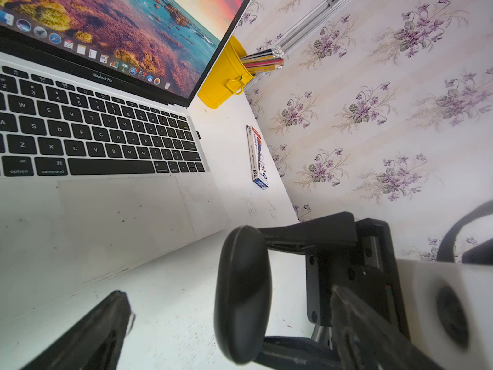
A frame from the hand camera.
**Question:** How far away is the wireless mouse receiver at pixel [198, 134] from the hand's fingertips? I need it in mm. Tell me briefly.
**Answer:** Right now, the wireless mouse receiver at pixel [198, 134] is 327 millimeters from the gripper tips.

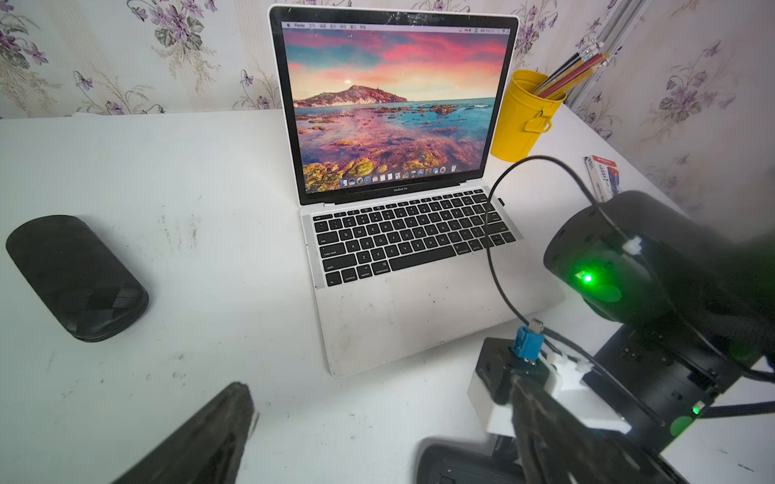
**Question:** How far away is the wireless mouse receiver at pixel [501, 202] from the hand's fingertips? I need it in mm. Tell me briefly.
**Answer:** Right now, the wireless mouse receiver at pixel [501, 202] is 403 millimeters from the gripper tips.

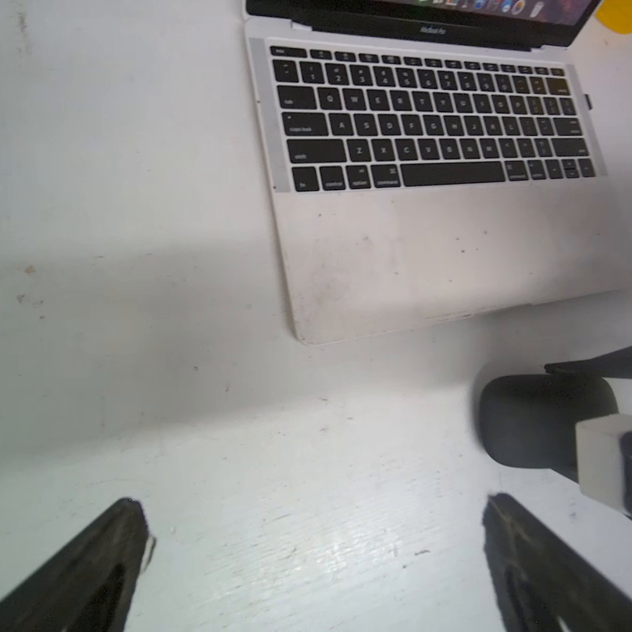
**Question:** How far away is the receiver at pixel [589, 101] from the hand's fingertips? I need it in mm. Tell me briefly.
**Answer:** Right now, the receiver at pixel [589, 101] is 413 millimeters from the gripper tips.

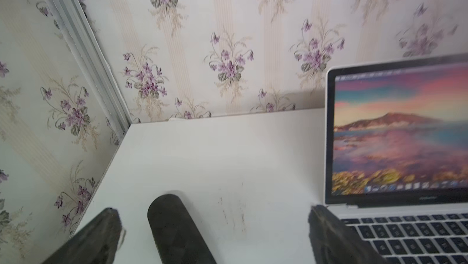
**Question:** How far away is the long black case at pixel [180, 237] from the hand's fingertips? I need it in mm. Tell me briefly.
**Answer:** Right now, the long black case at pixel [180, 237] is 232 millimeters from the gripper tips.

